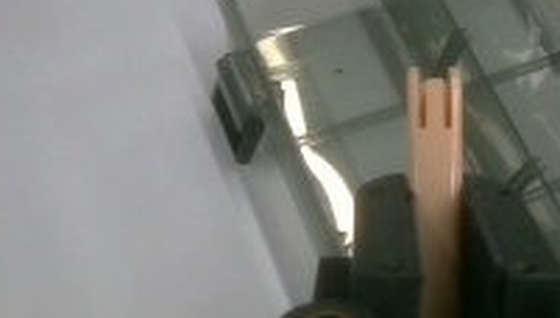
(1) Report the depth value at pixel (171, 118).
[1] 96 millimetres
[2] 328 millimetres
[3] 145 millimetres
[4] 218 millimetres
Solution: 4
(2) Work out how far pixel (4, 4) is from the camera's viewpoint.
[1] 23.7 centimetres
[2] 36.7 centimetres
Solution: 1
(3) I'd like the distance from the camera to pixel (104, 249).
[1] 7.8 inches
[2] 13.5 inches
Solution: 1
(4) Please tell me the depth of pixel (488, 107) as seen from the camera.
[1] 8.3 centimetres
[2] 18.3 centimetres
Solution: 2
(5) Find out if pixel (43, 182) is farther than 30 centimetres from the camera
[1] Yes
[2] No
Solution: 2
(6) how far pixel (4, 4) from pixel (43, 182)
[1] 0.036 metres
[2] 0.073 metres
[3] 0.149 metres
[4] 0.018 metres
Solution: 2
